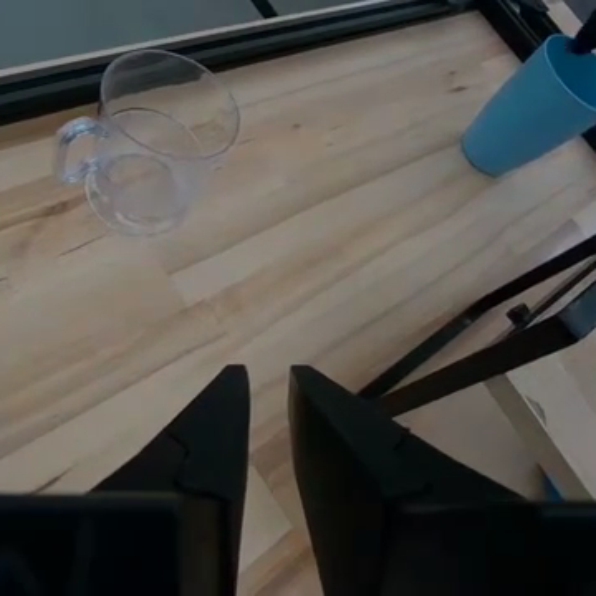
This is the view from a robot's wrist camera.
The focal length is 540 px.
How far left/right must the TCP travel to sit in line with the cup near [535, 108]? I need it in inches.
Right: 9.2 inches
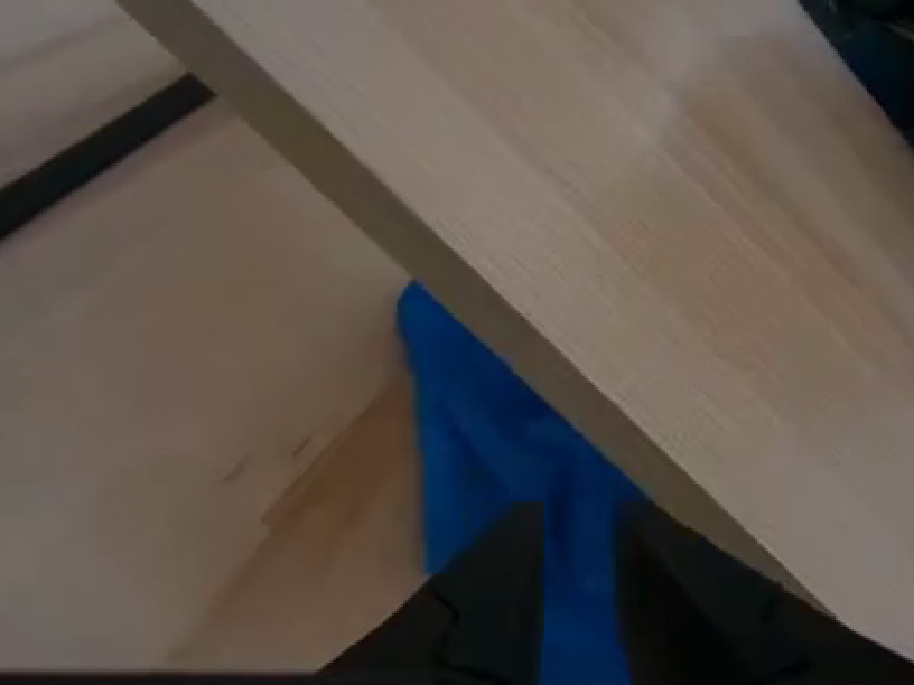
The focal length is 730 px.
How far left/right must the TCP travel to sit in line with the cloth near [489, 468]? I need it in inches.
Left: 0.8 inches
